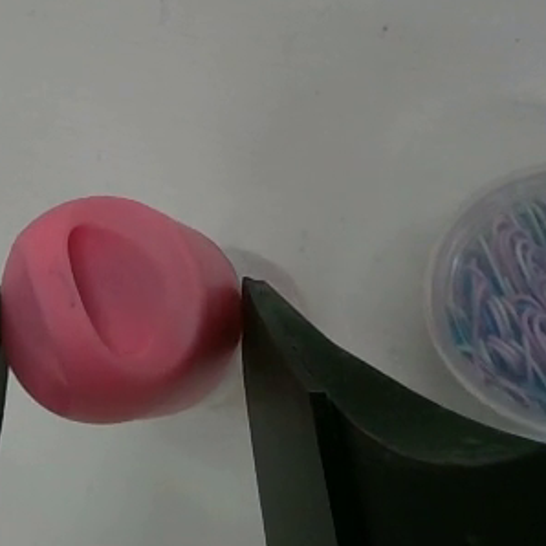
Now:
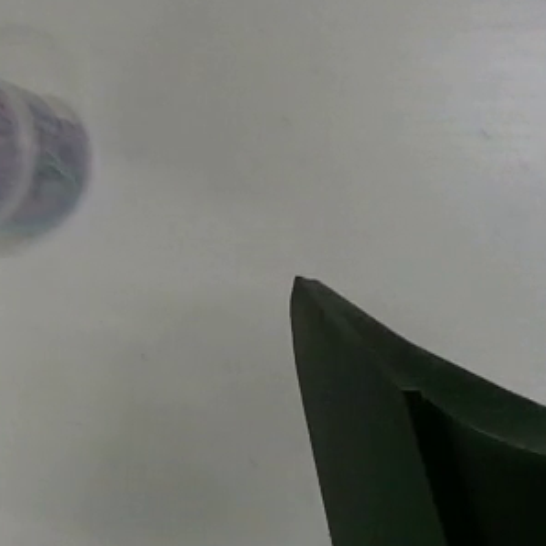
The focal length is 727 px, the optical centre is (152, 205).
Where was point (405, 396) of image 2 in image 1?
on the gripper
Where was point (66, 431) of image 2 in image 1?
out of view
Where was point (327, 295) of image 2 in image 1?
on the gripper
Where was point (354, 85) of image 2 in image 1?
out of view
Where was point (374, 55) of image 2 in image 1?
out of view
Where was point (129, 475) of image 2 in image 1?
out of view
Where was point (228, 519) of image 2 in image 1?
out of view
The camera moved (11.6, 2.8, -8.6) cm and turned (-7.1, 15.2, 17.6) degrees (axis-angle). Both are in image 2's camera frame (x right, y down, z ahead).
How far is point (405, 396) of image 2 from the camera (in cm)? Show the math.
Same point in image 1: it moves with the camera, so can't triangulate
Depth: about 8.5 cm
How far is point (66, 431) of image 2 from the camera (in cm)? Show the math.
Same point in image 1: out of view, so can't triangulate
Depth: about 29.2 cm
